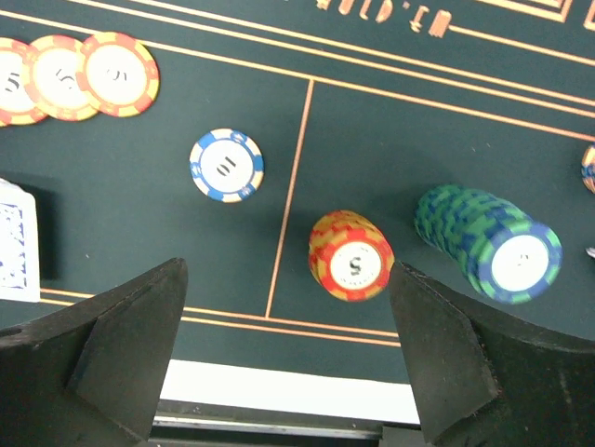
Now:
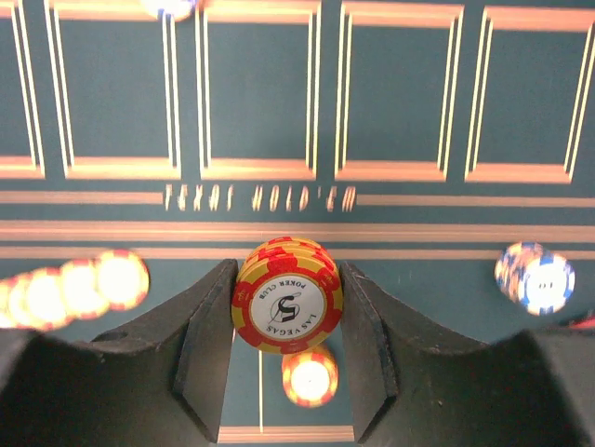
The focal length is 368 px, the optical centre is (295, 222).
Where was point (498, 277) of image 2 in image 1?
[588, 166]
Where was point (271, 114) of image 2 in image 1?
out of view
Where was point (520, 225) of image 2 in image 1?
out of view
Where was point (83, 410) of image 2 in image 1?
on the gripper
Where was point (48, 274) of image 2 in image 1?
[14, 45]
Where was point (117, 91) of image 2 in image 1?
out of view
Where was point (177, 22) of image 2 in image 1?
out of view
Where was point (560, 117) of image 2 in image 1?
out of view
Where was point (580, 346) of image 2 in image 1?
on the gripper
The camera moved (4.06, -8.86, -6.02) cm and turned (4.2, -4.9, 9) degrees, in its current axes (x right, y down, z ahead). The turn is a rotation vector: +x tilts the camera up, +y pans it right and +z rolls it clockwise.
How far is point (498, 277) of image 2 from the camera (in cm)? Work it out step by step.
Match in image 1: (588, 166)
Lens distortion: small
Corrected for the turn = (588, 166) rotated by (-4.2, 4.9, -9) degrees = (627, 140)
Shift in y = 140 - 277 = -137 px
Pixels from centre = 140 - 222 = -82 px
Depth = (focal length · move down - pixels from centre · move ahead) / shift = (368 · (-8.86) - (-82) · (-6.02)) / (-137) = (-3260.48 - 493.64) / (-137) = -3754.12 / (-137) = 27.4 cm
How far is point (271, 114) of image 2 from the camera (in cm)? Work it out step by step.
Match in image 1: out of view, so can't triangulate
Estimated depth ≈ 24.2 cm
